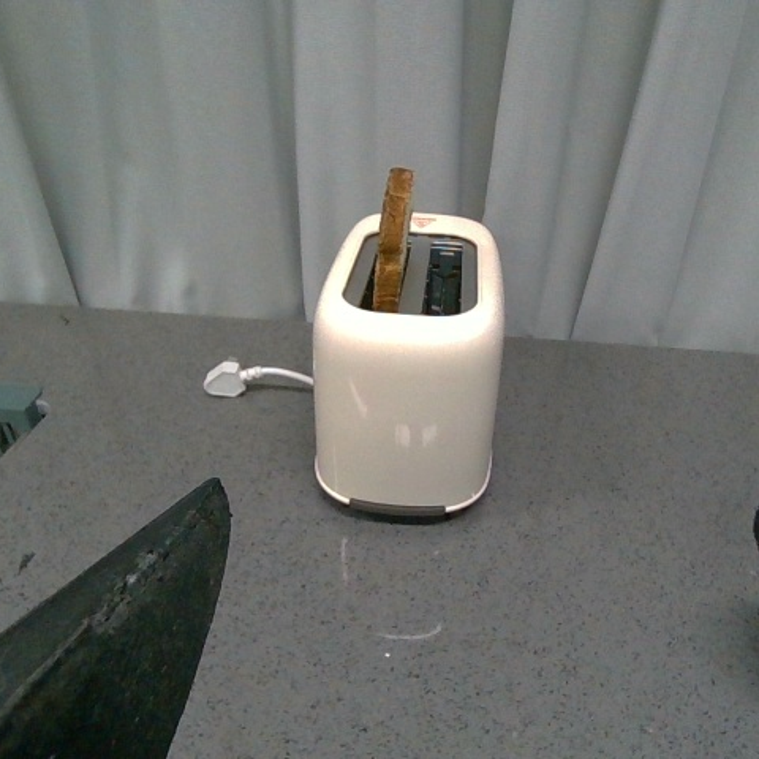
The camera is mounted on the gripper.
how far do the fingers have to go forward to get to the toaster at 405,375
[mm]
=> 265 mm.
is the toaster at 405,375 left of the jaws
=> Yes.
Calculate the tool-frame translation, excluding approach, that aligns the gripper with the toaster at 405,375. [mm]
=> Left by 24 mm; down by 122 mm.
